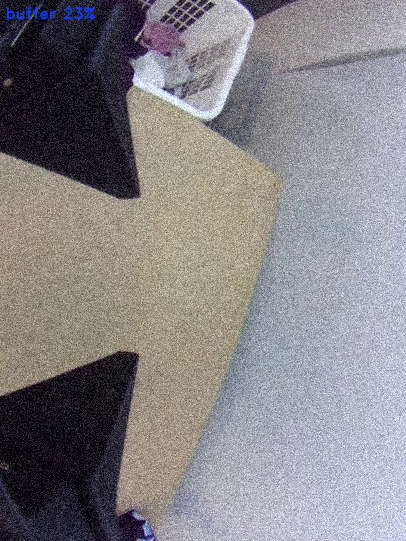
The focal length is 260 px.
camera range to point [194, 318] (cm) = 47.2
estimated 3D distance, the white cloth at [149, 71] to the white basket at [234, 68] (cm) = 18.0
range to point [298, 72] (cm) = 54.2
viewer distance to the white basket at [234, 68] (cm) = 41.2
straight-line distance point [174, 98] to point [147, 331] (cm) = 39.6
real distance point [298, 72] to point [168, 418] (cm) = 95.0
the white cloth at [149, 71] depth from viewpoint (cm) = 42.7
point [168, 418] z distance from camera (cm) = 48.7
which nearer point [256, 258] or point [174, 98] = point [174, 98]
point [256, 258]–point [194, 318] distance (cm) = 18.2
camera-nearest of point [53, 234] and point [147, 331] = point [53, 234]
